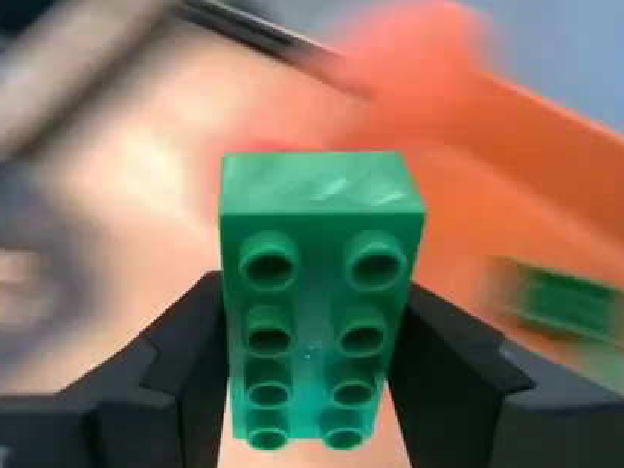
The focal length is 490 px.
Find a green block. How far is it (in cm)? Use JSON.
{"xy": [321, 214], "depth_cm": 7.3}
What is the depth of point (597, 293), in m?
0.268
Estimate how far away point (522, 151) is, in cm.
29.3
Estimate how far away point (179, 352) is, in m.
0.072
